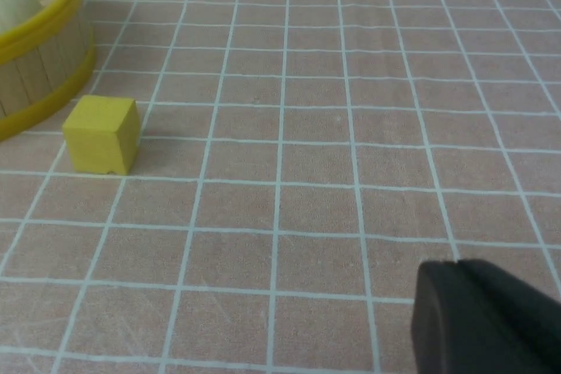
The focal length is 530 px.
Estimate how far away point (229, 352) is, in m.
0.245
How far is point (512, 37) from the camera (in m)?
0.440
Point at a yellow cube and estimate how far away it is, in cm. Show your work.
Position in the image: (101, 135)
Endpoints: (98, 174), (103, 96)
Size in the image = √((103 - 98)² + (174 - 96)²) = 78 px
Actual size ≈ 4.9 cm
Depth = focal length · actual size / size in the image = 530 · 4.9 / 78 = 33.3 cm
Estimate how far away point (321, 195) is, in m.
0.315
